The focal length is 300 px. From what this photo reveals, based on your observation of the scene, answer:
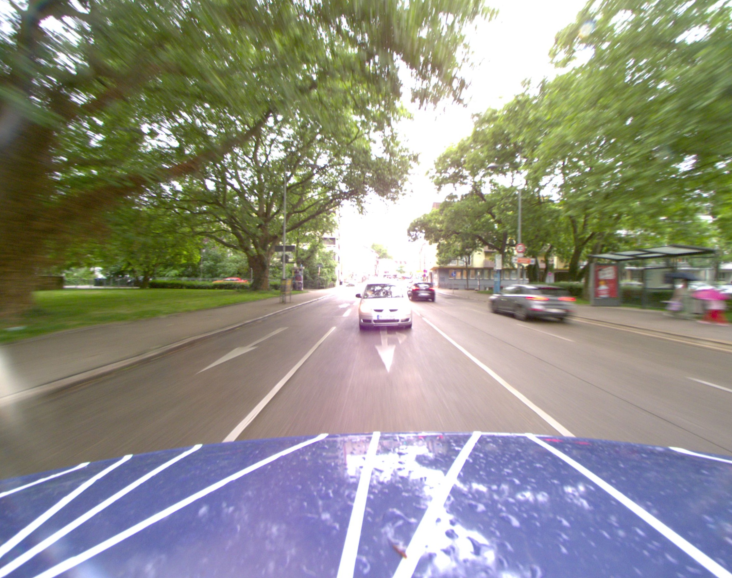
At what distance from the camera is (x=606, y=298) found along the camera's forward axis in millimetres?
15361

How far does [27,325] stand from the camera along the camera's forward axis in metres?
8.05

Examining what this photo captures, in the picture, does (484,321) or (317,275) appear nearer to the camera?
(484,321)

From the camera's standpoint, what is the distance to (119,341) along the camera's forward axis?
25.4ft

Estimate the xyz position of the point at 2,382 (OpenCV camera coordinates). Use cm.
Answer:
(-567, 146, 493)

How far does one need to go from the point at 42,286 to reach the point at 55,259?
0.76 metres

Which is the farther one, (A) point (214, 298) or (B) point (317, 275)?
(B) point (317, 275)

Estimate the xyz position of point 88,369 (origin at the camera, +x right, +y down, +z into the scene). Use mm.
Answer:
(-5066, 1462, 5701)

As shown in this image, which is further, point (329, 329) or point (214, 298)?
point (214, 298)

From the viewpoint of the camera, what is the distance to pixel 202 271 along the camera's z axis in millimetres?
46372

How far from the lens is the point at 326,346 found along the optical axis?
7730 mm

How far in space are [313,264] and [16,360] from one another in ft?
128

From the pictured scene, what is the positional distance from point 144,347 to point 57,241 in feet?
13.5

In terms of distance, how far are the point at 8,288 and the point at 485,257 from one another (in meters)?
54.3

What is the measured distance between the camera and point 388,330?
9.61 m

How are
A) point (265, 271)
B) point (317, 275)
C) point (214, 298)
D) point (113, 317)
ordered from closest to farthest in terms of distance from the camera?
point (113, 317) → point (214, 298) → point (265, 271) → point (317, 275)

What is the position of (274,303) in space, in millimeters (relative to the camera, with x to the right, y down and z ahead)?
(-5627, 896, 18833)

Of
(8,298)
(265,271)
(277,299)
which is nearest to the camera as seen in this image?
(8,298)

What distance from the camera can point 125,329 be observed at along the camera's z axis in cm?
928

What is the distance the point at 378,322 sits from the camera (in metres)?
8.72

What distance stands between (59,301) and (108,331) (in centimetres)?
1149

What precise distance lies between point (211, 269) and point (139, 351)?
140ft

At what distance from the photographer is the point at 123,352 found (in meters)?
6.87
